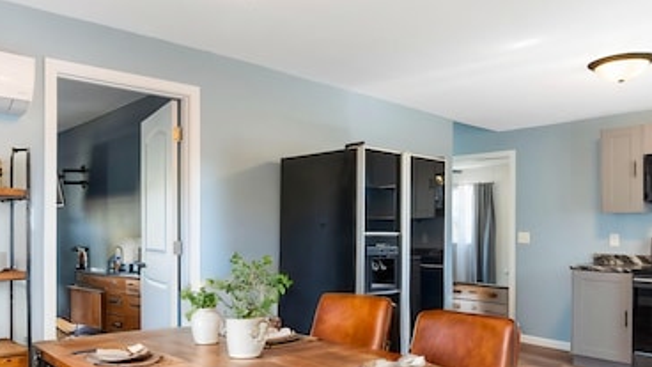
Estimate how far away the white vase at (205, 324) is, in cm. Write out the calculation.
Endpoints: (206, 308), (206, 345)
Actual span ≈ 15.0 cm
Span in pixels = 345 − 308 = 37 px
Focal length ≈ 550 px
Distance from the camera = focal length × actual span / span in pixels = 550 × 15.0 / 37 = 223.0 cm
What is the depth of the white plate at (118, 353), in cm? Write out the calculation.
Endpoints: (93, 357), (150, 351)
Actual span ≈ 20.3 cm
Span in pixels = √((150 − 93)² + (357 − 351)²) = 57 px
Distance from the camera = focal length × actual span / span in pixels = 550 × 20.3 / 57 = 195.9 cm
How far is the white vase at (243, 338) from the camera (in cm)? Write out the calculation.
Endpoints: (224, 336), (267, 336)
Actual span ≈ 15.1 cm
Span in pixels = 267 − 224 = 43 px
Distance from the camera = focal length × actual span / span in pixels = 550 × 15.1 / 43 = 193.1 cm
